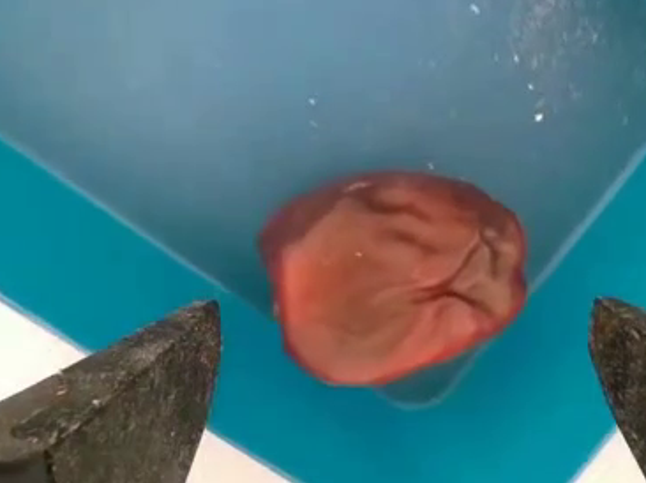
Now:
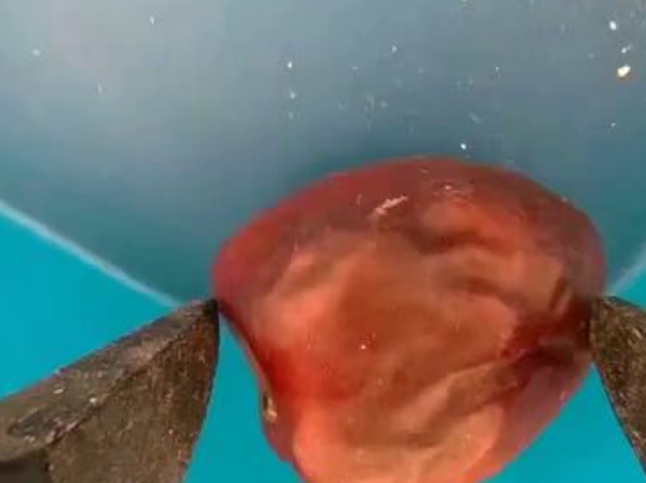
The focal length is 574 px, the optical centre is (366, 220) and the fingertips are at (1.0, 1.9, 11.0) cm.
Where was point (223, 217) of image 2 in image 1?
[260, 214]
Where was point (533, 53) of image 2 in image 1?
[479, 103]
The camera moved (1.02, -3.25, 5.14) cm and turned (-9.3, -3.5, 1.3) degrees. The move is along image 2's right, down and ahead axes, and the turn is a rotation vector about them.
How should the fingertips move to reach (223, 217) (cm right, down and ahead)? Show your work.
Match in image 1: (260, 214)
Lens distortion: small
With the camera's turn undone = (260, 214) rotated by (9.3, 3.5, -1.3) degrees = (294, 122)
Parallax in y = 122 - 217 = -95 px
Pixels from centre = 122 - 220 = -98 px
Depth = (focal length × move down - pixels from centre × move ahead) / parallax = (574 × (-3.25) - (-98) × 5.14) / (-95) = (-1865.5 - (-503.72)) / (-95) = -1361.78 / (-95) = 14.3 cm
Right of the camera = (x - centre x) × depth / focal length = (223 - 366) × 14.3 / 574 = -3.6 cm
Down from the camera = (y - centre y) × depth / focal length = (217 - 220) × 14.3 / 574 = -0.1 cm
From the fingertips = (right, down, depth) - fingertips = (-3.6, -0.1, 14.3) - (1.0, 1.9, 11.0) = (-4.6, -2.0, 3.3) cm
Between the fingers? no
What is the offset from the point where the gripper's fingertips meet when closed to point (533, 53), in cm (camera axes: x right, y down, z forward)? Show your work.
Match in image 1: (479, 103)
Lens distortion: small
With the camera's turn undone = (479, 103) rotated by (9.3, 3.5, -1.3) degrees = (519, -4)
Parallax in y = -4 - 53 = -57 px
Pixels from centre = -4 - 220 = -224 px
Depth = (focal length × move down - pixels from centre × move ahead) / parallax = (574 × (-3.25) - (-224) × 5.14) / (-57) = (-1865.5 - (-1151.36)) / (-57) = -714.14 / (-57) = 12.5 cm
Right of the camera = (x - centre x) × depth / focal length = (533 - 366) × 12.5 / 574 = 3.6 cm
Down from the camera = (y - centre y) × depth / focal length = (53 - 220) × 12.5 / 574 = -3.6 cm
From the fingertips = (right, down, depth) - fingertips = (3.6, -3.6, 12.5) - (1.0, 1.9, 11.0) = (2.6, -5.5, 1.5) cm
Between the fingers? no
